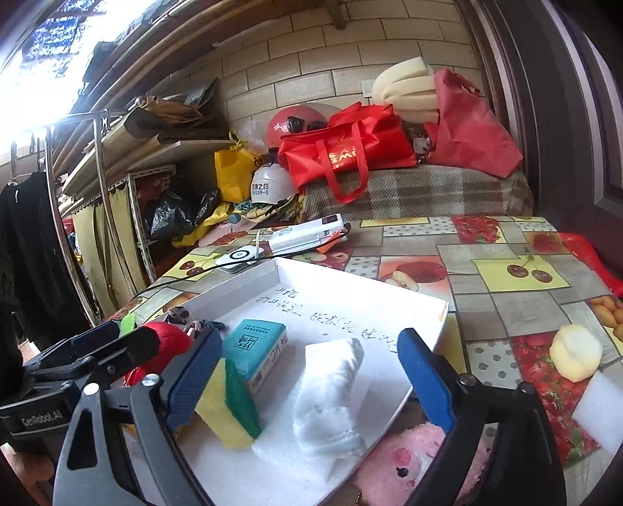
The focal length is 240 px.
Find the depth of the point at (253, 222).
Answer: ~847mm
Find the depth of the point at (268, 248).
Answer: ~521mm
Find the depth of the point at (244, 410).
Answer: ~130mm
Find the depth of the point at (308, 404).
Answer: ~118mm
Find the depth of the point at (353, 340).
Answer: ~150mm
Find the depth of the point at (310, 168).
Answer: ~664mm
